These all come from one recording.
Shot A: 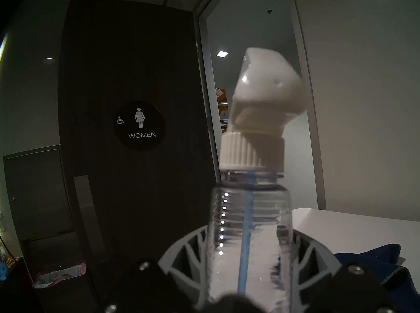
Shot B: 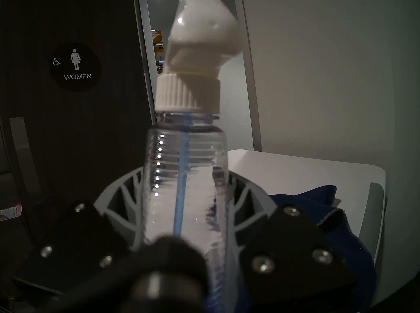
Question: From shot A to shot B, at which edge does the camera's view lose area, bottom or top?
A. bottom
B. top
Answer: B. top

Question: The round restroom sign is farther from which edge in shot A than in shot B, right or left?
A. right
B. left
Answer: B. left

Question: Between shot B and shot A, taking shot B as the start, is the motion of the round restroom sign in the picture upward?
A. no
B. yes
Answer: A. no

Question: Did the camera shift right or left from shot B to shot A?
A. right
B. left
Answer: B. left

